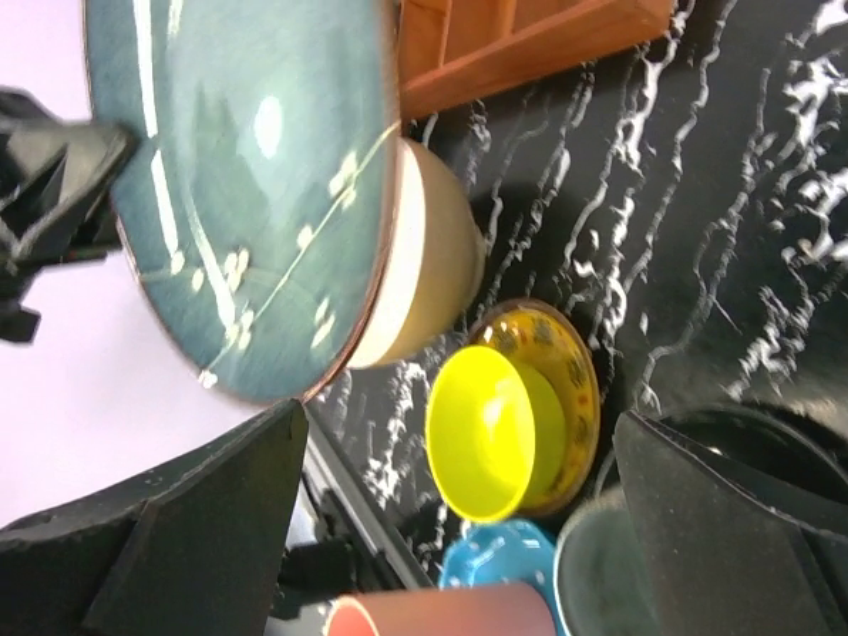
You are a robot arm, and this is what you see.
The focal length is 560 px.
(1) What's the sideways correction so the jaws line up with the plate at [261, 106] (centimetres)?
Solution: 6.9 centimetres left.
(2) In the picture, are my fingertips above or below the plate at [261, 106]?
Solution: Below.
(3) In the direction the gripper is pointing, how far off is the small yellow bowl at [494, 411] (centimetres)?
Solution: 14.4 centimetres.
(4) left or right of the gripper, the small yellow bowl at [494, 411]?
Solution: Right.
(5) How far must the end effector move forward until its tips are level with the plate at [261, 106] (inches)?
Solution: 4.5 inches.
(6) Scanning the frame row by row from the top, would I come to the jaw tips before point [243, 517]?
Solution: Yes.
